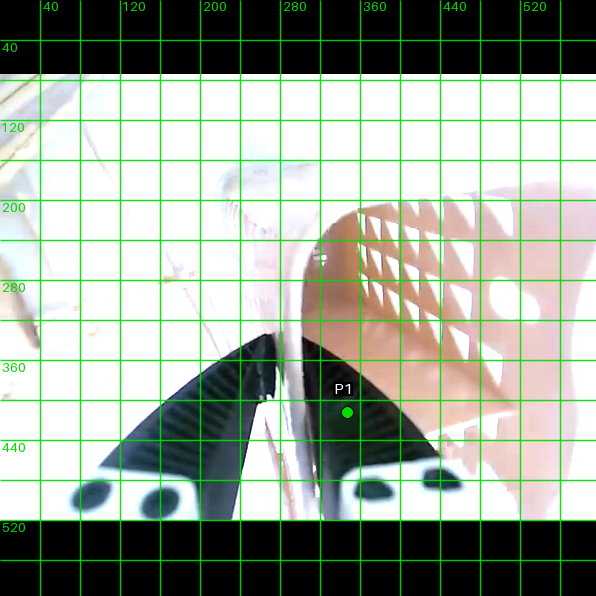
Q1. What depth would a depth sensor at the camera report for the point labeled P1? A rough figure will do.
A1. around 98 millimetres

